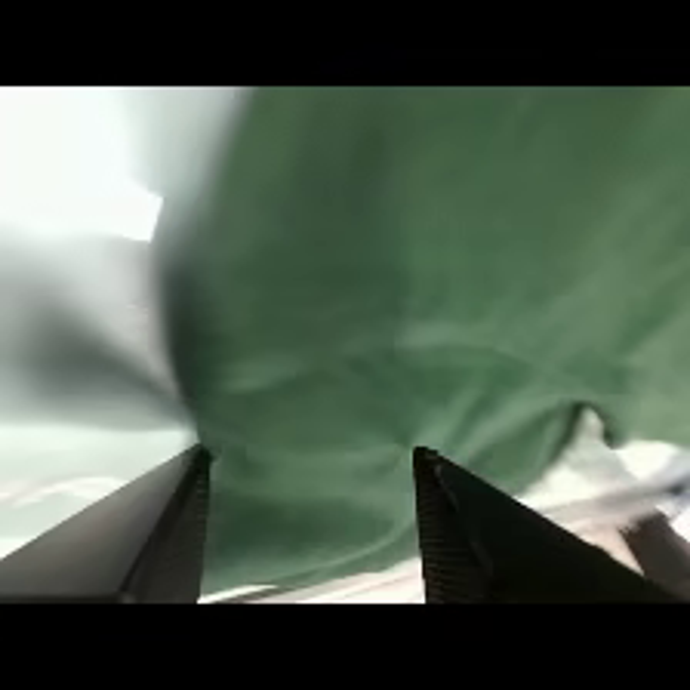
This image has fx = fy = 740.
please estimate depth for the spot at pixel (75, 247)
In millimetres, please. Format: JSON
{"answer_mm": 116}

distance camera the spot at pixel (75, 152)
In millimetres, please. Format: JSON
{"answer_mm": 103}

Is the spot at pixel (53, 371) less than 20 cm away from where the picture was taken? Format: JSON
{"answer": true}

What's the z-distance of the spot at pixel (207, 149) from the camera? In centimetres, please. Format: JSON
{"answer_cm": 11.3}

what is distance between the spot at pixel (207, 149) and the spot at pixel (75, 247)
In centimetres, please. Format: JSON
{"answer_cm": 2.6}

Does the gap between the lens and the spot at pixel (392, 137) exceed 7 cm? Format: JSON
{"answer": true}

